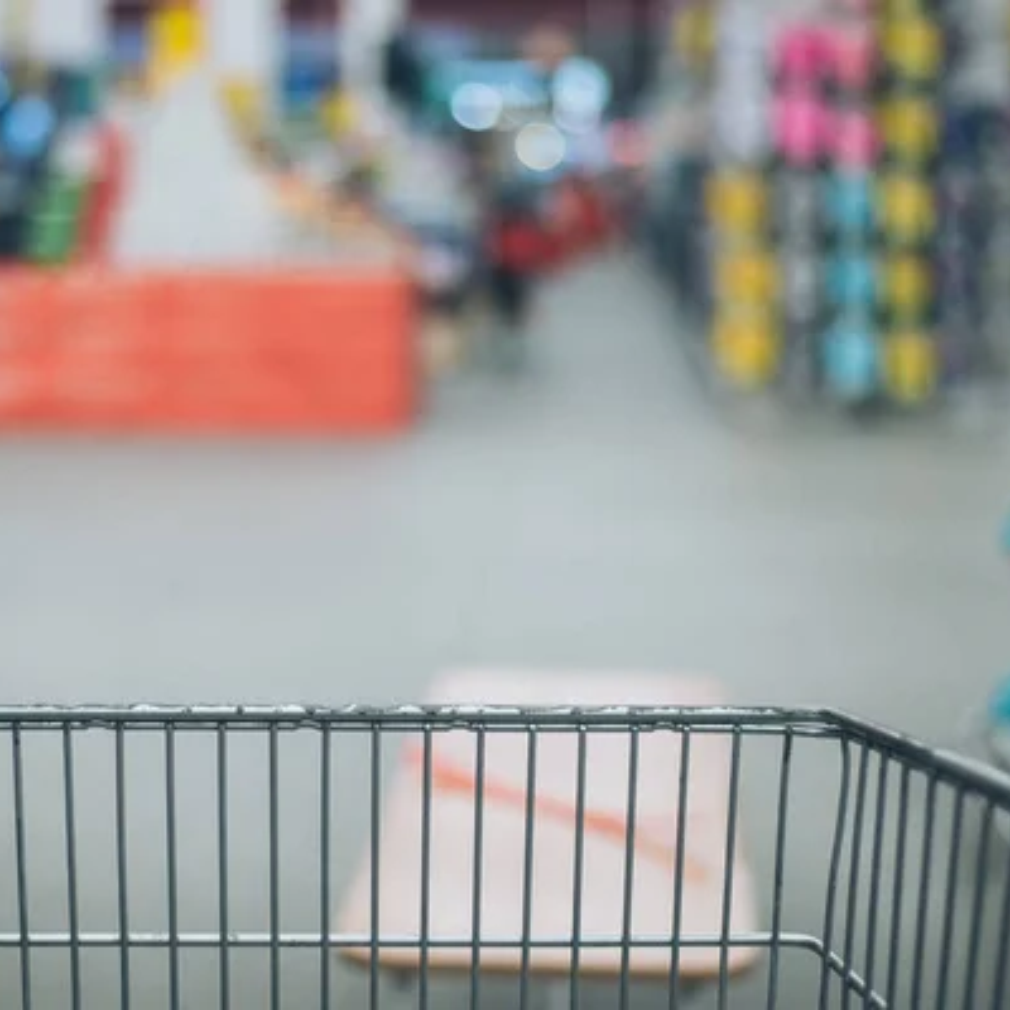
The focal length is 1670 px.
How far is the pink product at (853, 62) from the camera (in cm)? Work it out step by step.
Endpoints: (850, 29), (850, 88)
Actual size ≈ 33.8 cm
Size in pixels = 88 - 29 = 59 px
Depth = focal length * actual size / size in pixels = 1670 * 33.8 / 59 = 956.7 cm
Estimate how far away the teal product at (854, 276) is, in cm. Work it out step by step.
Endpoints: (851, 250), (851, 309)
Actual size ≈ 34.2 cm
Size in pixels = 309 - 250 = 59 px
Depth = focal length * actual size / size in pixels = 1670 * 34.2 / 59 = 968.0 cm
